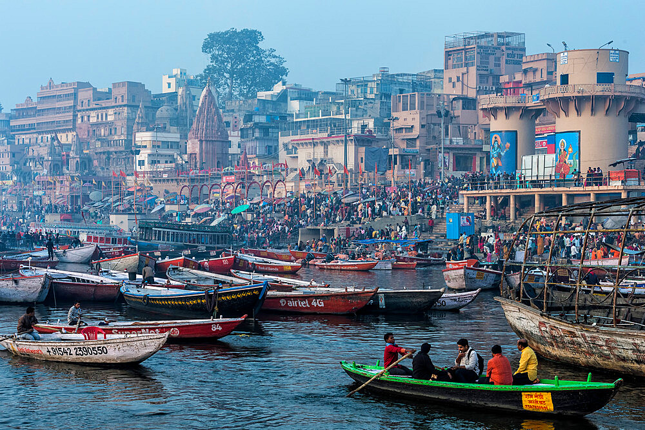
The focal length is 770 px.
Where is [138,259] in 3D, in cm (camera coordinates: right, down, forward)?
(-939, 225, 3922)

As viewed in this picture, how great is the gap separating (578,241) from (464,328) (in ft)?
57.1

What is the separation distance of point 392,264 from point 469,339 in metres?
20.5

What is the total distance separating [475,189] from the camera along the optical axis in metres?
52.6

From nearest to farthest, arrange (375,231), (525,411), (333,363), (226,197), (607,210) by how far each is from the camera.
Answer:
(525,411) < (333,363) < (607,210) < (375,231) < (226,197)

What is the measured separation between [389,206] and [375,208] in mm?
1196

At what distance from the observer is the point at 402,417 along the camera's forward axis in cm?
1490

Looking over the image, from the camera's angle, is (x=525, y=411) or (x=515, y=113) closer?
(x=525, y=411)

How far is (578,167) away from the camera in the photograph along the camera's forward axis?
52.1 meters

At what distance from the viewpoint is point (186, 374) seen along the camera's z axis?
60.1 feet

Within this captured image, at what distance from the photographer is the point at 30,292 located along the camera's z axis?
2978 centimetres

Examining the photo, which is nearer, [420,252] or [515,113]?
[420,252]

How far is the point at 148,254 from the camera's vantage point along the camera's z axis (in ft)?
157

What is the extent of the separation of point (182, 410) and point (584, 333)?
887 centimetres

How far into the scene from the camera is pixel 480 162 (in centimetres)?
7212

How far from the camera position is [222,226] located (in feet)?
202

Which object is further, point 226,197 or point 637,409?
point 226,197

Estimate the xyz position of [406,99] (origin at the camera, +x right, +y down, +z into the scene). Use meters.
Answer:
(8.56, -11.87, 78.81)

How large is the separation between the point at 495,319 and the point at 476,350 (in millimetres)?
5473

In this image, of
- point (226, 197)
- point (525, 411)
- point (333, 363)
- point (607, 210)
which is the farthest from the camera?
point (226, 197)

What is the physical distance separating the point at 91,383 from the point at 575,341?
36.2 ft

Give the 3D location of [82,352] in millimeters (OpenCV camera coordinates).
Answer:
(-5889, 3360, 18844)

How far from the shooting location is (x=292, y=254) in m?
46.8
